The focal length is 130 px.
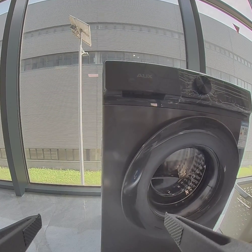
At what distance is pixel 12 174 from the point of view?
2.453 ft

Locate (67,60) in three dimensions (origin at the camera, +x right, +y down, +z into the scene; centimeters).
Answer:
(-42.0, -52.0, 90.8)

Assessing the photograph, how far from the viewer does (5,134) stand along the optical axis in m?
0.721

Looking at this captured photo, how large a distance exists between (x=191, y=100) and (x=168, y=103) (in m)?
0.076

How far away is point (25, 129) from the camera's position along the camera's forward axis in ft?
2.920

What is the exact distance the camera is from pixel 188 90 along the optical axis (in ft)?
1.222

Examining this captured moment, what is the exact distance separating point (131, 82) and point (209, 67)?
1.017 metres

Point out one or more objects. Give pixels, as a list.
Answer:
- machine (171, 159)

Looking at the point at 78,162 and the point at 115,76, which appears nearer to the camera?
the point at 115,76

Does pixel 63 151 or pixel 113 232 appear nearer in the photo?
pixel 113 232

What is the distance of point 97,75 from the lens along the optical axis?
95.8 centimetres

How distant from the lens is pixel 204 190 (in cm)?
47.1

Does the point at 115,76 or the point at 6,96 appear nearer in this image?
the point at 115,76

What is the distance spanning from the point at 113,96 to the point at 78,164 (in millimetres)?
833

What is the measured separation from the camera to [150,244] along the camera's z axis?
0.436 meters

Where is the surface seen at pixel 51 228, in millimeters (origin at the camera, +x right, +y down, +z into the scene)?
(-437, 614, 552)

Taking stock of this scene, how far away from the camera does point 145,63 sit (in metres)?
0.359

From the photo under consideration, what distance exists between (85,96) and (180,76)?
74.4cm
